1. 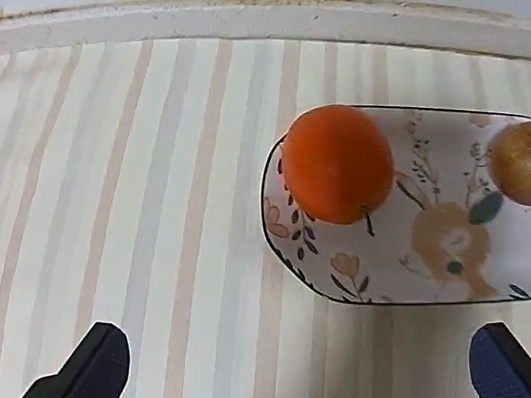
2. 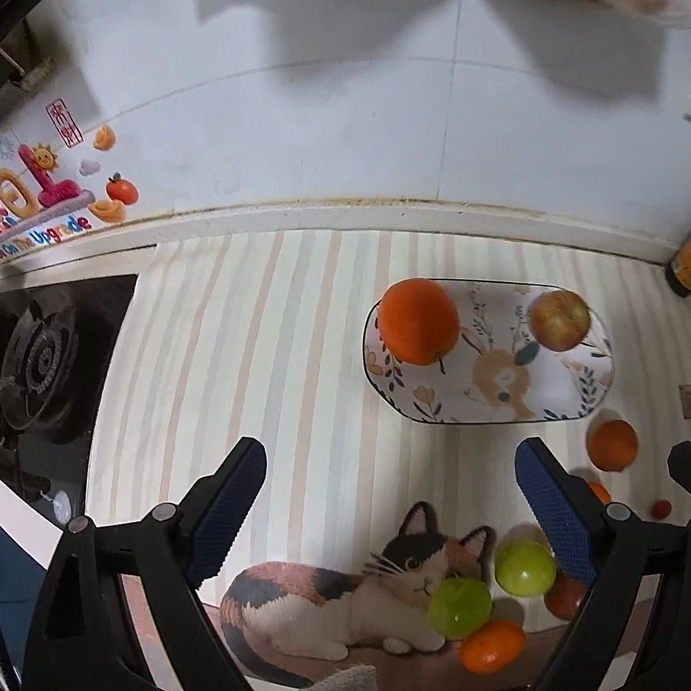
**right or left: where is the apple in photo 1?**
right

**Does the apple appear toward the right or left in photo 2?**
right

